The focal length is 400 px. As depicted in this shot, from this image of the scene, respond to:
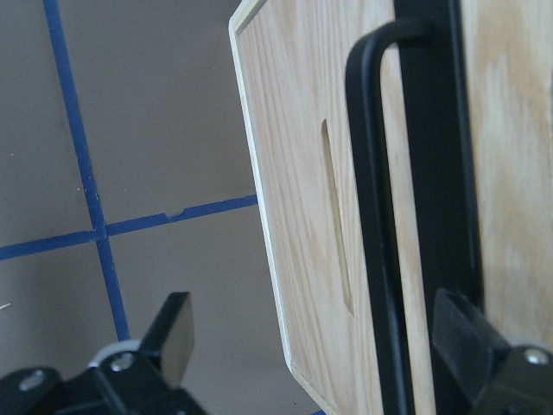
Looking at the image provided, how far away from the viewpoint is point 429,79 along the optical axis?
14.0 cm

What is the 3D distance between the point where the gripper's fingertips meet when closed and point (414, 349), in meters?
0.059

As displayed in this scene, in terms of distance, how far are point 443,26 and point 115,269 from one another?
306 millimetres

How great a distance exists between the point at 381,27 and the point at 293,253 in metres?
0.220

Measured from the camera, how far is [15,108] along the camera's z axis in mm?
306

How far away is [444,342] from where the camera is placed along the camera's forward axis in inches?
5.34

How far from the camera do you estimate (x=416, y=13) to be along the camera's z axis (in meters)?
0.140

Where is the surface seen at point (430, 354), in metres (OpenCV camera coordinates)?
(0.062, 0.062, 0.170)

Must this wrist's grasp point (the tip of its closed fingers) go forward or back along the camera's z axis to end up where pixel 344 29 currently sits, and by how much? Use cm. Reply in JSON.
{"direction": "forward", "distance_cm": 3.6}

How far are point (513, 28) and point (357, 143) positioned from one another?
2.14 inches

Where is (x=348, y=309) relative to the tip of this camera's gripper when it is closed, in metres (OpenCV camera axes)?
(0.030, 0.027, 0.098)

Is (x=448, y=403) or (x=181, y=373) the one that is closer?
(x=181, y=373)

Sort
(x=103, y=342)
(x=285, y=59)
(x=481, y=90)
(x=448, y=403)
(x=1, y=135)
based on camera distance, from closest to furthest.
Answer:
(x=481, y=90)
(x=448, y=403)
(x=285, y=59)
(x=1, y=135)
(x=103, y=342)

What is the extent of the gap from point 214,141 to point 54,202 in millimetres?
138

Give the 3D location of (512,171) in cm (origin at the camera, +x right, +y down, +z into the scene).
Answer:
(7.0, -1.1, 12.3)

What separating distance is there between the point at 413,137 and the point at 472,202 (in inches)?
1.32

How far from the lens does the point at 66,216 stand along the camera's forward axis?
1.061 feet

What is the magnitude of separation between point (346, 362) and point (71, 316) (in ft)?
0.736

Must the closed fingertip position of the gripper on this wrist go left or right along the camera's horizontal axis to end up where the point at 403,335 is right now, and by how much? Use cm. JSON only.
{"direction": "right", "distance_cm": 3.0}

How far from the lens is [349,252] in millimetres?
235

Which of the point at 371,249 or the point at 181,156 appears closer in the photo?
the point at 371,249

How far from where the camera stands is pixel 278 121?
29.9cm

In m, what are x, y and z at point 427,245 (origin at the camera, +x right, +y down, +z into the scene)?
(0.056, 0.016, 0.158)

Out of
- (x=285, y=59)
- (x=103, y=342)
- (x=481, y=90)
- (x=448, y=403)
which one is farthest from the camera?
(x=103, y=342)

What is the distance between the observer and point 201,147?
35.8 cm

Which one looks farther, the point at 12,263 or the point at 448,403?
the point at 12,263

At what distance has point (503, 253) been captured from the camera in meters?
0.133
